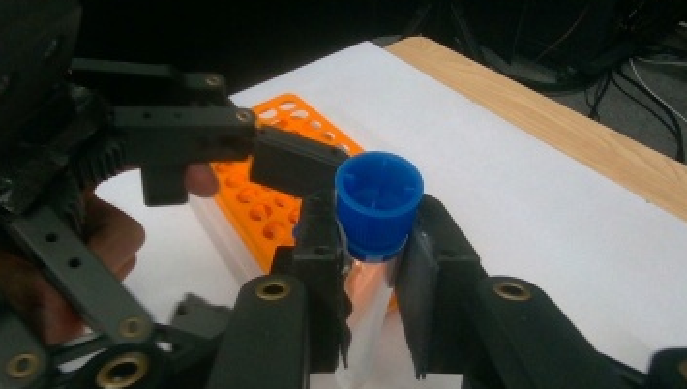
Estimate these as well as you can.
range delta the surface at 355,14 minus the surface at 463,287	1.372 meters
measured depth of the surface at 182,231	0.375 meters
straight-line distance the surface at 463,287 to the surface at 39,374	0.095 meters
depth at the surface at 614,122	1.444 meters
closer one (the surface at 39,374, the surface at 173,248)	the surface at 39,374
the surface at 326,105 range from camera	0.500 meters
